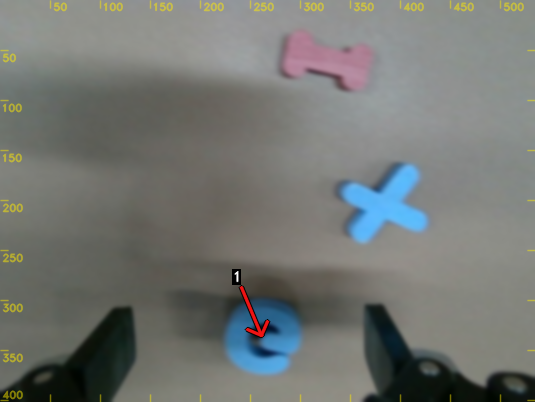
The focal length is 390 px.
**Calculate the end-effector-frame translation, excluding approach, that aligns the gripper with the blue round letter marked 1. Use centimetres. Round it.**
right 0cm, then down 1cm

